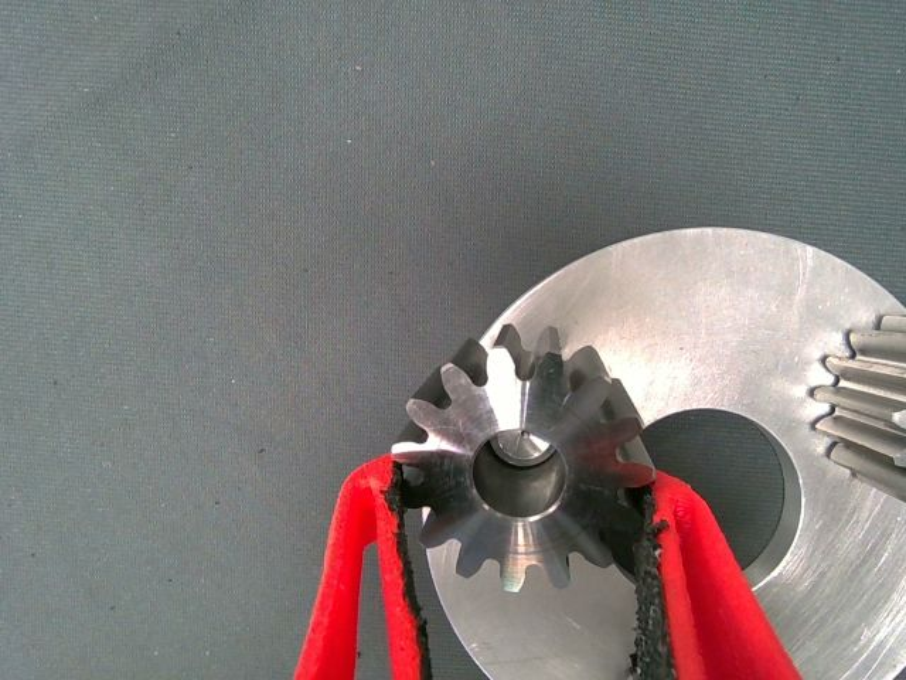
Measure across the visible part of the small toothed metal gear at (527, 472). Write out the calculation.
Real size ≈ 4.1 cm
Opposite edges: (474, 341), (568, 573)
Apparent size = √((568 - 474)² + (573 - 341)²) = 250 px
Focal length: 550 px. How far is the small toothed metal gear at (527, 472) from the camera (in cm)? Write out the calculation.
Distance = focal length · real size / apparent size = 550 · 4.1 / 250 = 9.0 cm
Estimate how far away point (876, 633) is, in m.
0.130
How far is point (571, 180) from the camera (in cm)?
13.0
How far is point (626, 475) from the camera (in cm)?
8.4
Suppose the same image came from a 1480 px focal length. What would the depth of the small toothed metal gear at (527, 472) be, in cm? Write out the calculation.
Distance = focal length · real size / apparent size = 1480 · 4.1 / 250 = 24.3 cm
